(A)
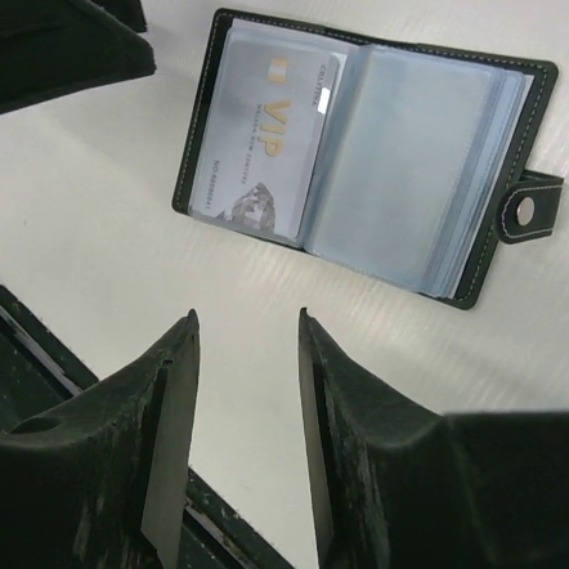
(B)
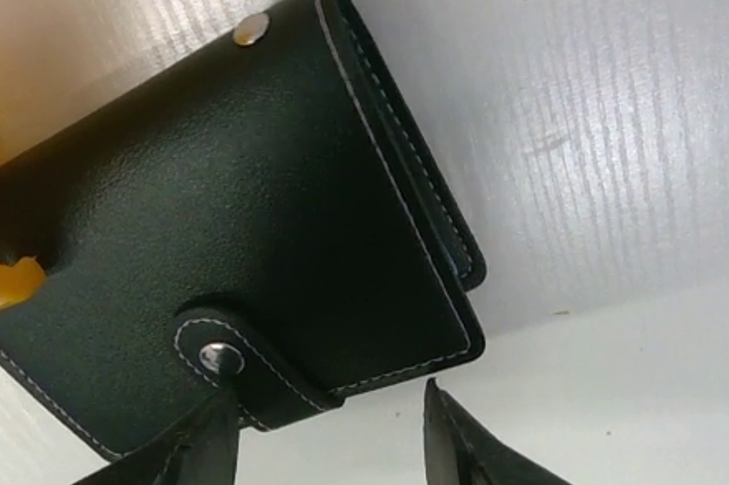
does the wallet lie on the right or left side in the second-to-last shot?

right

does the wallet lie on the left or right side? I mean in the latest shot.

left

